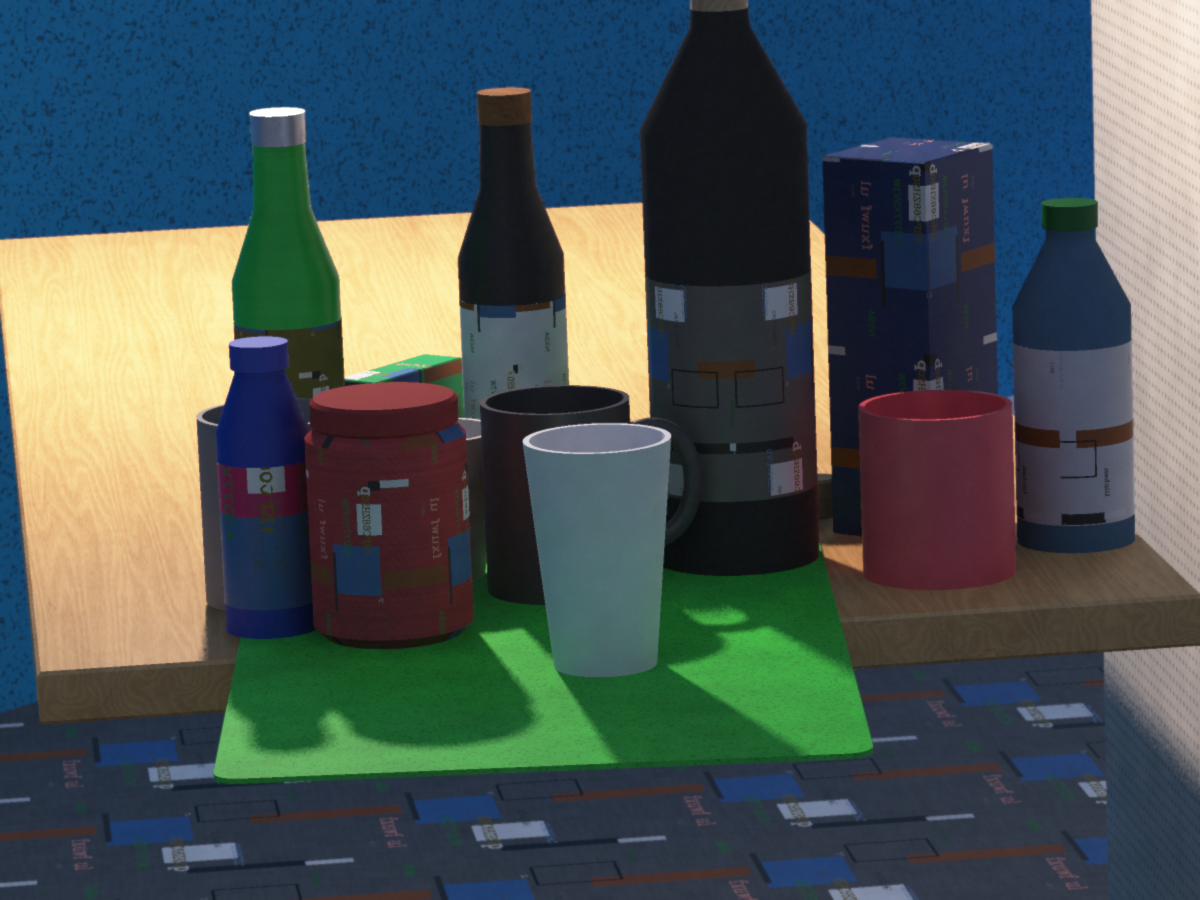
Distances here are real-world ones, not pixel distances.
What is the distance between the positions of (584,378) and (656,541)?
2.527 feet

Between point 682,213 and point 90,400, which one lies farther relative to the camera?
point 90,400

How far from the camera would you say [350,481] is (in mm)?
2669

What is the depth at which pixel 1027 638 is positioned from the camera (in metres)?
2.74

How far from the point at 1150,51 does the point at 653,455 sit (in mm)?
1368

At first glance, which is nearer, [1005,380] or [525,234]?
[525,234]

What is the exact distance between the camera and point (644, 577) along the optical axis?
2610mm

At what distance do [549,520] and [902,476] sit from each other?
24.9 cm

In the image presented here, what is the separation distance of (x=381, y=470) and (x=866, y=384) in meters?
0.34

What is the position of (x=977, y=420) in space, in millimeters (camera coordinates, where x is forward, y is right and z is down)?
(2767, 195, -15)

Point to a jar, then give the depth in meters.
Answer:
[388,515], 2.669 meters

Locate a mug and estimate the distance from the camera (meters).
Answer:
(937, 489), 2.769 meters

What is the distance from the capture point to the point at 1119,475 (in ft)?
9.35

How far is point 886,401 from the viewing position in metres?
2.83

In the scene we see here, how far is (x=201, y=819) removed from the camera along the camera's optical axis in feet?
18.59

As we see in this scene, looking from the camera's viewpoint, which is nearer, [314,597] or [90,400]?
[314,597]

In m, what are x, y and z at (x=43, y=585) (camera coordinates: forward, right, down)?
(2.868, -0.298, 0.073)

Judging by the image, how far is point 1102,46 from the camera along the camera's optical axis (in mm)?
4040

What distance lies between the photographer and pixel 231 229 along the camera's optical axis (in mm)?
3995
